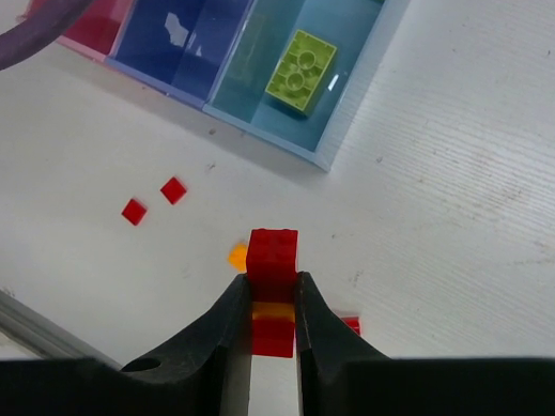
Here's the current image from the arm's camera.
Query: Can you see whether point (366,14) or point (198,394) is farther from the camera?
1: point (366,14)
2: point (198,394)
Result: 1
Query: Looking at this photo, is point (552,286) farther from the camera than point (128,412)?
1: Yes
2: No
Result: 1
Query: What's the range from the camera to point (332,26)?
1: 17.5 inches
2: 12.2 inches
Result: 2
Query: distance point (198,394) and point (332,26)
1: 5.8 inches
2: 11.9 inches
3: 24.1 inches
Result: 2
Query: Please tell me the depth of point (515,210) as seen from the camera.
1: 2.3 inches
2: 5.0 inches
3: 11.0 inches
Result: 3
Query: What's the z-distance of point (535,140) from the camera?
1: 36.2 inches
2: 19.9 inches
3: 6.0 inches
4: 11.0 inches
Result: 4
